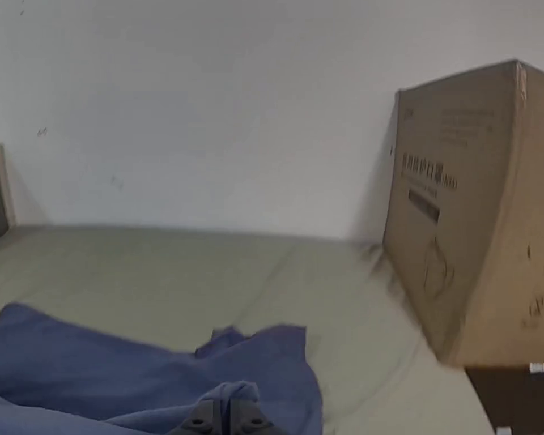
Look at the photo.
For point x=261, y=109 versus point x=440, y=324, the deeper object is point x=261, y=109.
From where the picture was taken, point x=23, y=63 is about 954 millimetres away.
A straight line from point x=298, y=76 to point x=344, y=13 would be 257 millimetres long.
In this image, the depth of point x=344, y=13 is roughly 870 millimetres.
